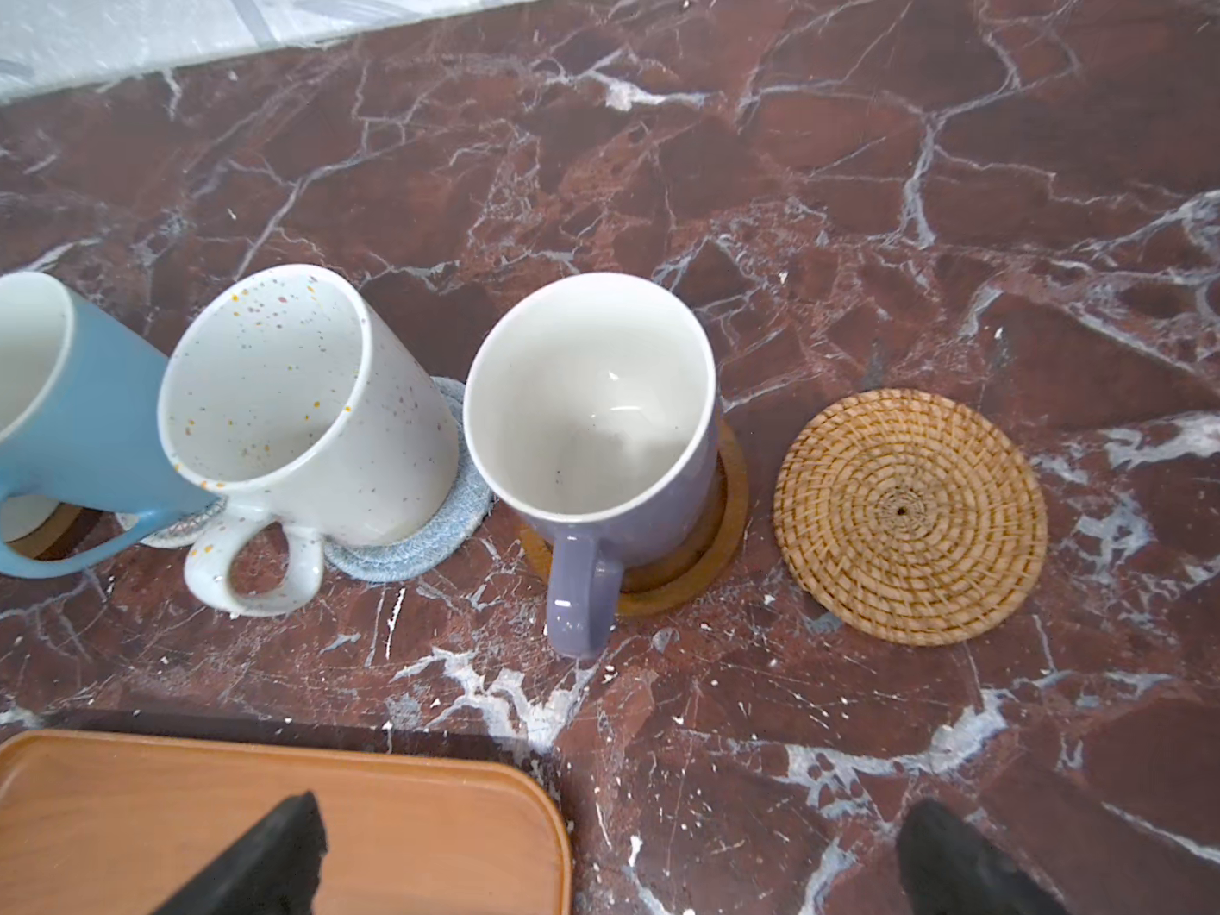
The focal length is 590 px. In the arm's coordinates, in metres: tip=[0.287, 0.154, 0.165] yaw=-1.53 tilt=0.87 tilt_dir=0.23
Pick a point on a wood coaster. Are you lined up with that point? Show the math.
Wood coaster: pixel (672, 579)
Going straight down, the gripper lands at: (681, 772)
Offset right in the picture ≈ 0.001 m
Offset up in the picture ≈ 0.072 m
Picture right, in the arm's axes = (cos(yaw), sin(yaw)) = (cos(-1.53), sin(-1.53)) = (0.041, -0.999)
Picture up, in the arm's axes = (-sin(yaw), cos(yaw)) = (0.999, 0.041)
Move = offset right · picture right + offset up · picture up = 0.001 · (0.041, -0.999) + 0.072 · (0.999, 0.041) = (0.072, 0.002) m
New position = tip + move = (0.287, 0.154) + (0.072, 0.002) = (0.359, 0.156) m
Distance to move = √(0.072² + 0.002²) = 0.072 m
Lined up (within 0.02 m)? 0.072 ≥ 0.02, so no
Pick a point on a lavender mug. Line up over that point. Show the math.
Lavender mug: pixel (591, 378)
Going straight down, the gripper lands at: (681, 772)
Offset right in the picture ≈ -0.025 m
Offset up in the picture ≈ 0.148 m
Picture right, in the arm's axes = (cos(yaw), sin(yaw)) = (cos(-1.53), sin(-1.53)) = (0.041, -0.999)
Picture up, in the arm's axes = (-sin(yaw), cos(yaw)) = (0.999, 0.041)
Move = offset right · picture right + offset up · picture up = -0.025 · (0.041, -0.999) + 0.148 · (0.999, 0.041) = (0.147, 0.031) m
New position = tip + move = (0.287, 0.154) + (0.147, 0.031) = (0.434, 0.185) m
Distance to move = √(0.147² + 0.031²) = 0.150 m
Lined up to begin with (within 0.02 m)? 0.150 ≥ 0.02, so no
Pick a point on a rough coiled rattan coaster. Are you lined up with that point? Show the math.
Rough coiled rattan coaster: pixel (908, 500)
Going straight down, the gripper lands at: (681, 772)
Offset right in the picture ≈ 0.103 m
Offset up in the picture ≈ 0.099 m
Picture right, in the arm's axes = (cos(yaw), sin(yaw)) = (cos(-1.53), sin(-1.53)) = (0.041, -0.999)
Picture up, in the arm's axes = (-sin(yaw), cos(yaw)) = (0.999, 0.041)
Move = offset right · picture right + offset up · picture up = 0.103 · (0.041, -0.999) + 0.099 · (0.999, 0.041) = (0.103, -0.099) m
New position = tip + move = (0.287, 0.154) + (0.103, -0.099) = (0.390, 0.055) m
Distance to move = √(0.103² + (-0.099)²) = 0.143 m
Lined up (within 0.02 m)? 0.143 ≥ 0.02, so no
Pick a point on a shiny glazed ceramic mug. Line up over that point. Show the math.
Shiny glazed ceramic mug: pixel (304, 417)
Going straight down, the gripper lands at: (681, 772)
Offset right in the picture ≈ -0.174 m
Offset up in the picture ≈ 0.153 m
Picture right, in the arm's axes = (cos(yaw), sin(yaw)) = (cos(-1.53), sin(-1.53)) = (0.041, -0.999)
Picture up, in the arm's axes = (-sin(yaw), cos(yaw)) = (0.999, 0.041)
Move = offset right · picture right + offset up · picture up = -0.174 · (0.041, -0.999) + 0.153 · (0.999, 0.041) = (0.146, 0.180) m
New position = tip + move = (0.287, 0.154) + (0.146, 0.180) = (0.433, 0.334) m
Distance to move = √(0.146² + 0.180²) = 0.232 m
Lined up to begin with (within 0.02 m)? 0.232 ≥ 0.02, so no
